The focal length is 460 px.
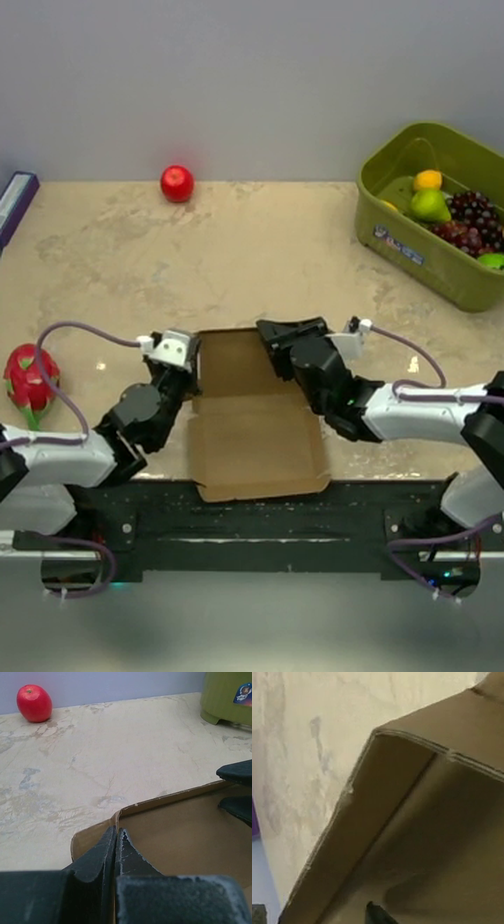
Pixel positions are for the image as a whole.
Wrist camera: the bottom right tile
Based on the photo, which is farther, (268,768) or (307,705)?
(268,768)

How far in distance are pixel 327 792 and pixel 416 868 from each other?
0.304 m

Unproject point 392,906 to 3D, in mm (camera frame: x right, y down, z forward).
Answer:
(5, 39, 162)

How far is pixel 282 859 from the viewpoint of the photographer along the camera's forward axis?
2.122ft

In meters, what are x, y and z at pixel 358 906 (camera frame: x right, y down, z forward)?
(-0.007, 0.040, 0.168)

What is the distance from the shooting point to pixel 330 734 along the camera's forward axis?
0.422 metres

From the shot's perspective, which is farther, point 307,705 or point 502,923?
point 307,705

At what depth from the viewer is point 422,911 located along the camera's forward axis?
0.159m

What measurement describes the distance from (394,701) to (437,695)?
0.049 m

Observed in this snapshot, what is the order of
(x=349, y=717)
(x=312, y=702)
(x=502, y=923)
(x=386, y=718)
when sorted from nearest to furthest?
(x=502, y=923), (x=386, y=718), (x=349, y=717), (x=312, y=702)

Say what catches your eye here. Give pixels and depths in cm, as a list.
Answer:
- upright wall (496, 866): 14.4 cm

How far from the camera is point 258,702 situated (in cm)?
63.2

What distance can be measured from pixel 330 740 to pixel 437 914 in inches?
11.37

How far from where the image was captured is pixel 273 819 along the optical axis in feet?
2.167

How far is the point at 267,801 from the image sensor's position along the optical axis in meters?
0.673

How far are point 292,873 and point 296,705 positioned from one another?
0.756 feet

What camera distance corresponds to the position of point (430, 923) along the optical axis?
0.160 meters

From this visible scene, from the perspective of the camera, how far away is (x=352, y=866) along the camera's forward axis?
15.8 cm
